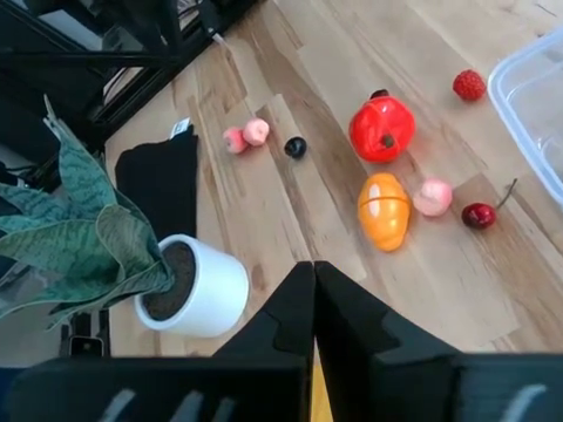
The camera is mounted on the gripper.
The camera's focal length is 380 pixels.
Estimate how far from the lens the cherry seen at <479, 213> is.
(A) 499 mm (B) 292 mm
B
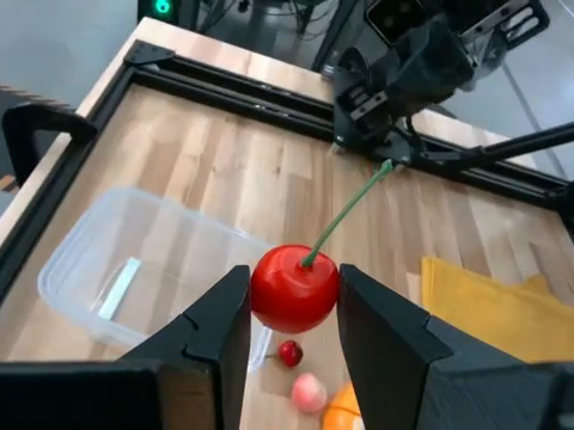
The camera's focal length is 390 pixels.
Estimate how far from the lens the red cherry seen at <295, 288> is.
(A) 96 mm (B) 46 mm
A
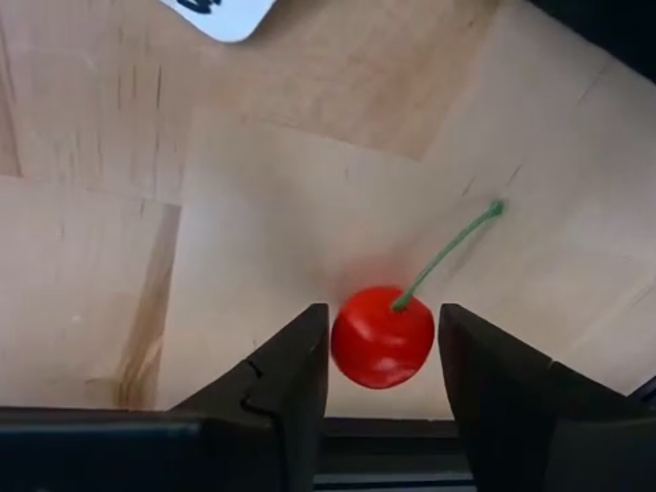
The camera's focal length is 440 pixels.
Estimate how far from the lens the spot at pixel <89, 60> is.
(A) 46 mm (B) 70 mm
B
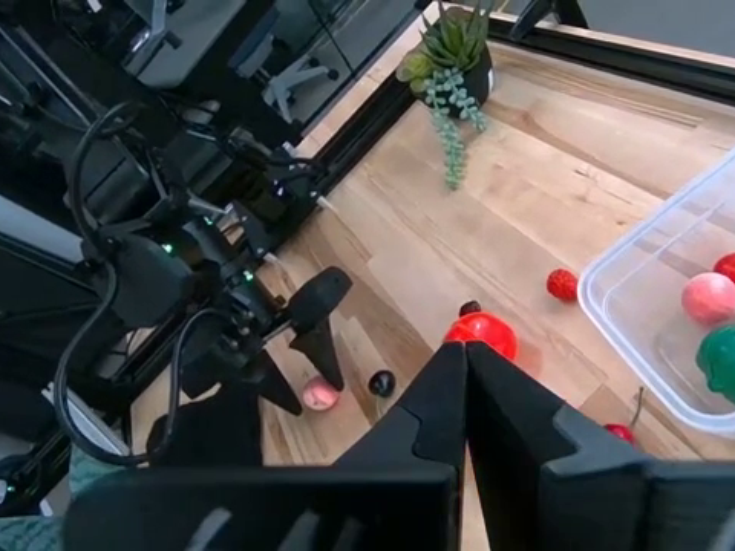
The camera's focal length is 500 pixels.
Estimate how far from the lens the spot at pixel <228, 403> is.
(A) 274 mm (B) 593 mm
B
